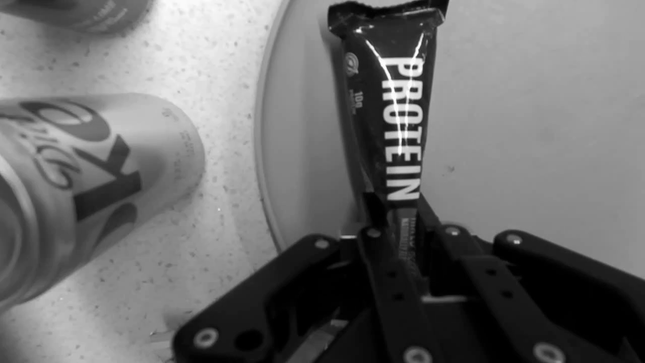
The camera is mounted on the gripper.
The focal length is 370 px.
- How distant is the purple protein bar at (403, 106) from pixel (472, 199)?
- The Euclidean distance from pixel (472, 199) to the purple protein bar at (403, 106) measures 7.0 cm.
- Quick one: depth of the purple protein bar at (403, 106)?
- The scene depth at the purple protein bar at (403, 106) is 13.8 cm.
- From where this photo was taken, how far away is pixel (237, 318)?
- The picture puts pixel (237, 318) at a depth of 8.7 cm.
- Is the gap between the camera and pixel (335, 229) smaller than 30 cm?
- yes
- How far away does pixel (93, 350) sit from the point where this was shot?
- The camera sees pixel (93, 350) at a depth of 21.9 cm.
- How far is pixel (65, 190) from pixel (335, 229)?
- The real-world distance between pixel (65, 190) and pixel (335, 229) is approximately 11.8 cm.
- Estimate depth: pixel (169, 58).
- In camera coordinates, pixel (169, 58) has a depth of 17.7 cm.
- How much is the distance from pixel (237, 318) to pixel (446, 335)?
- Going straight from pixel (237, 318) to pixel (446, 335) covers 4.8 cm.
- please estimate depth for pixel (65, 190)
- Pixel (65, 190) is at a depth of 9.3 cm.
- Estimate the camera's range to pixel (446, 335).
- Measured from the camera, pixel (446, 335) is 8.3 cm away.
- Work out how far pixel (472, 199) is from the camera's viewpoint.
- In this image, the depth of pixel (472, 199) is roughly 17.9 cm.
